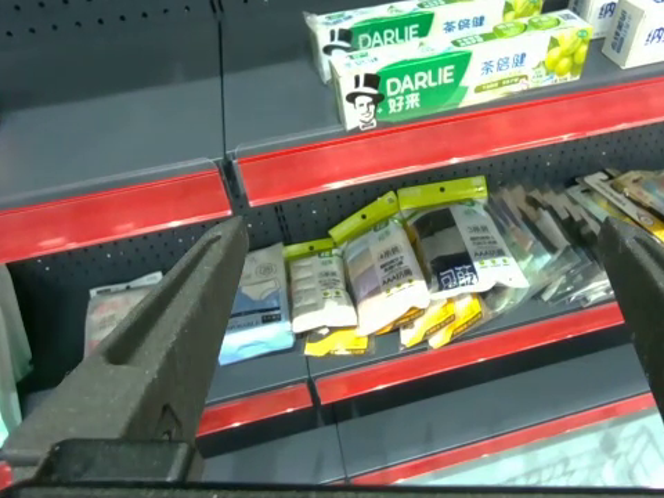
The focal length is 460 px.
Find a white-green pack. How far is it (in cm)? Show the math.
Position in the image: (401, 83)
Endpoints: (457, 37), (473, 103)
Size in pixels = √((473 − 457)² + (103 − 37)²) = 68 px
True size ≈ 5.4 cm
Depth = focal length × true size / size in pixels = 460 × 5.4 / 68 = 36.5 cm
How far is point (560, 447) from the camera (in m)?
1.101
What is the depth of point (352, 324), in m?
0.711
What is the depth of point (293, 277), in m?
0.758
